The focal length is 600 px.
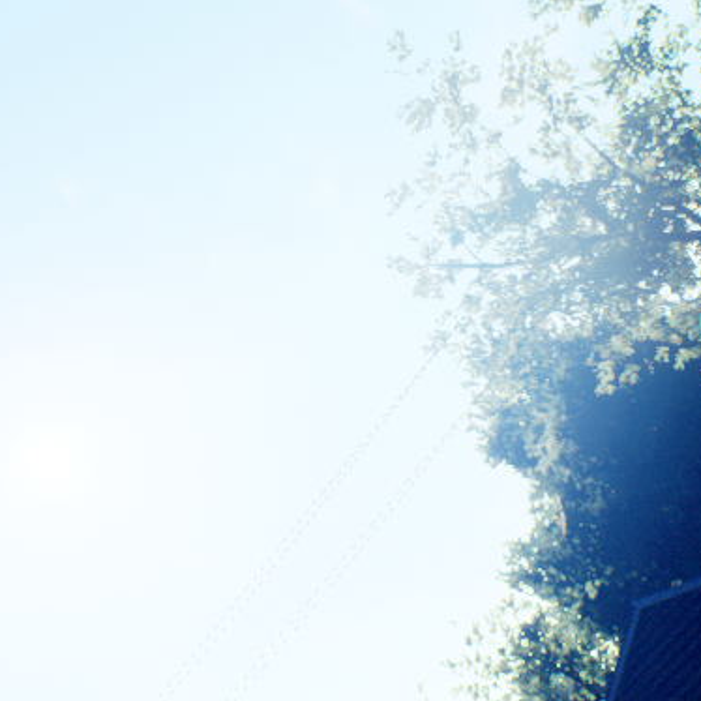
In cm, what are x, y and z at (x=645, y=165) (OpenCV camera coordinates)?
(938, -600, 1931)

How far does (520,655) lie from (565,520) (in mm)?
31644

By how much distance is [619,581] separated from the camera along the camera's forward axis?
4013 cm

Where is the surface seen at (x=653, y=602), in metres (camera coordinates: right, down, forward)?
(8.07, 6.61, 17.38)

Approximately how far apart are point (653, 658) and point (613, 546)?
80.5ft

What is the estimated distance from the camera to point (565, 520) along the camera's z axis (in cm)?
3957

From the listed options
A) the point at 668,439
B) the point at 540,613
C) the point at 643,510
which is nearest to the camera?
the point at 643,510

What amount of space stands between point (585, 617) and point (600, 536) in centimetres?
1271

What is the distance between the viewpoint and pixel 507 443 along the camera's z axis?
47.2 m

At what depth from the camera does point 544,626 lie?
64.9 metres

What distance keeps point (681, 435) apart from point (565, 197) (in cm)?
3116

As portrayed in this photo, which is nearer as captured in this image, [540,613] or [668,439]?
[668,439]

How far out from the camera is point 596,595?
44402 millimetres

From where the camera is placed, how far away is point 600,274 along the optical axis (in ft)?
60.7

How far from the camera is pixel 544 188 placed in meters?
18.7

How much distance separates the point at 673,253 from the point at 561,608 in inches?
1287

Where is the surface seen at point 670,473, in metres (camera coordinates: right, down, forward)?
(19.47, 7.20, 38.99)

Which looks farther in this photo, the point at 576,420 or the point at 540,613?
the point at 540,613

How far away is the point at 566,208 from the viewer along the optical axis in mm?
19378

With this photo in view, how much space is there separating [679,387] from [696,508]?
509 inches

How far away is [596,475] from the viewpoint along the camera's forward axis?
3971cm

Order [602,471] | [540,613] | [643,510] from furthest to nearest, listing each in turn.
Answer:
[540,613]
[602,471]
[643,510]
